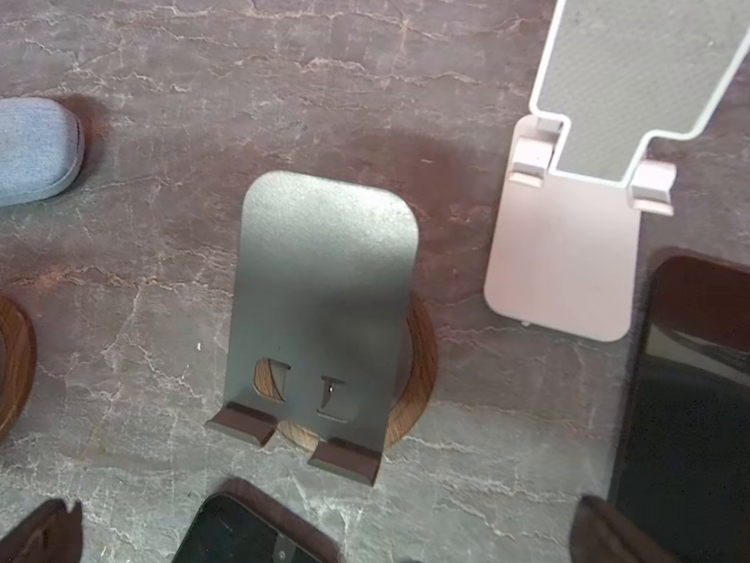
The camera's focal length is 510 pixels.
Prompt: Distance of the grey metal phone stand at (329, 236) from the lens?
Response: About 183 mm.

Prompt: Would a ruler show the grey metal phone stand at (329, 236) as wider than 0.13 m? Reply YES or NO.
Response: NO

